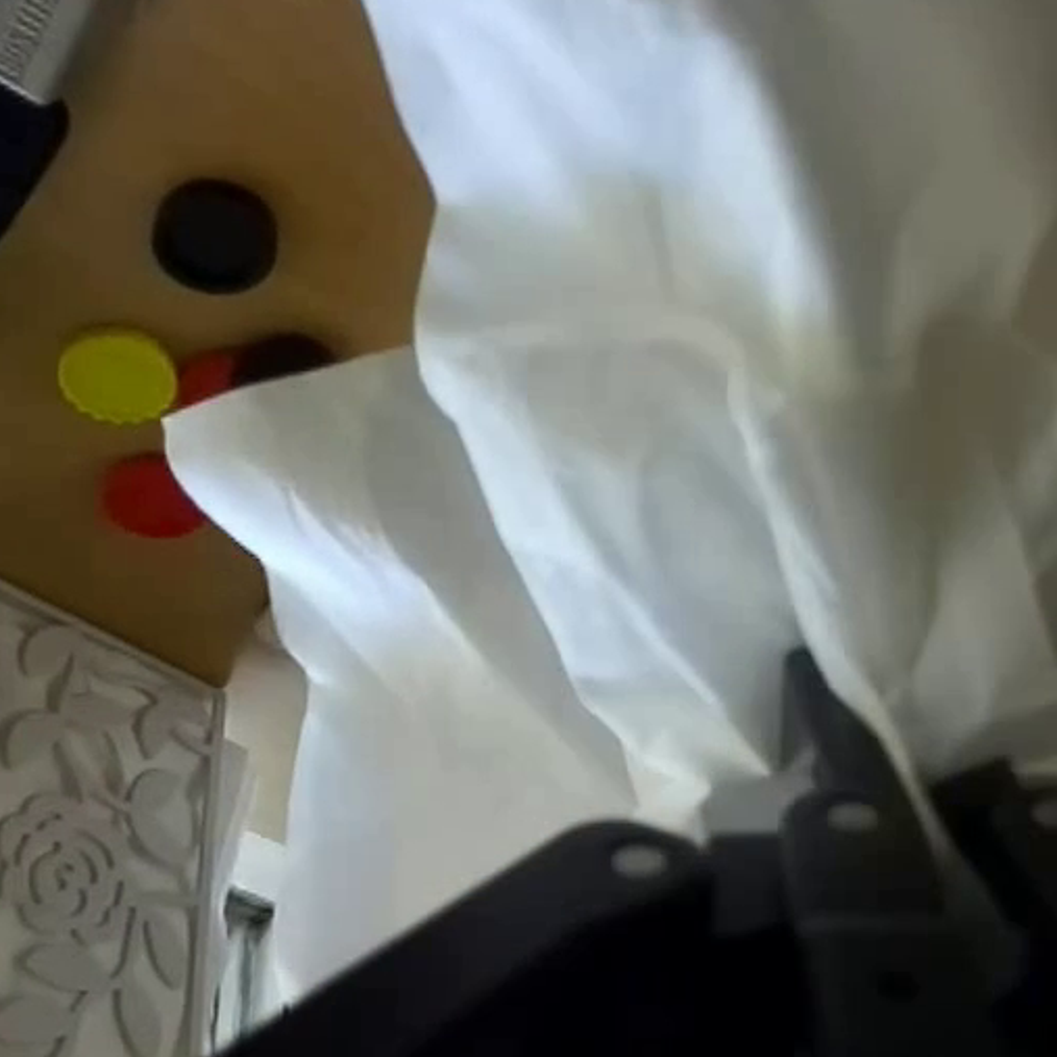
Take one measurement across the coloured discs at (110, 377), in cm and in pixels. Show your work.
Actual span ≈ 3.3 cm
Edges: (57, 377), (178, 377)
Apparent span = 178 - 57 = 121 px
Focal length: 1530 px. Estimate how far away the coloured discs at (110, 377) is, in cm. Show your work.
Distance from the camera = focal length · actual span / apparent span = 1530 · 3.3 / 121 = 41.7 cm
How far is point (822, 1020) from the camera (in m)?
0.10
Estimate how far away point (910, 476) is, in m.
0.15
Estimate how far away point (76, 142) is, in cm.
37.7
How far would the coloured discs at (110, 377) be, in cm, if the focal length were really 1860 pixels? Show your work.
Distance from the camera = focal length · actual span / apparent span = 1860 · 3.3 / 121 = 50.7 cm
